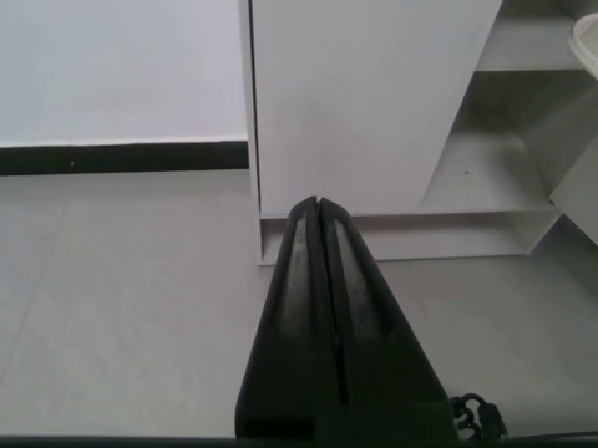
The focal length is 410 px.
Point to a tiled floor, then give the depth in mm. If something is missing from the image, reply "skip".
(75, 285), 610 millimeters

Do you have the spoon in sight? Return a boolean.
False

